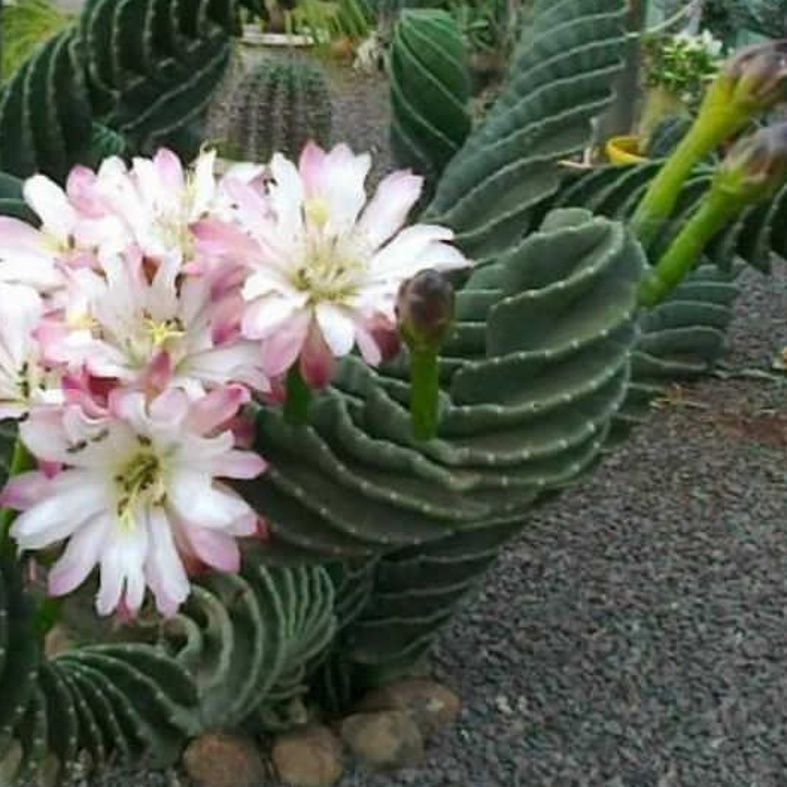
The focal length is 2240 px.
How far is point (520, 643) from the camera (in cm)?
230.9
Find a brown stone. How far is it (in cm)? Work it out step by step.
Pixel: (416, 705)
Opposite edges: (364, 696), (458, 714)
Size in pixels = √((458 − 364)² + (714 − 696)²) = 96 px
Physical size ≈ 9.3 cm
Depth = focal length × physical size / size in pixels = 2240 × 9.3 / 96 = 217.0 cm
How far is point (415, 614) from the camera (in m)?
2.130
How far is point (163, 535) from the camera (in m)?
1.678
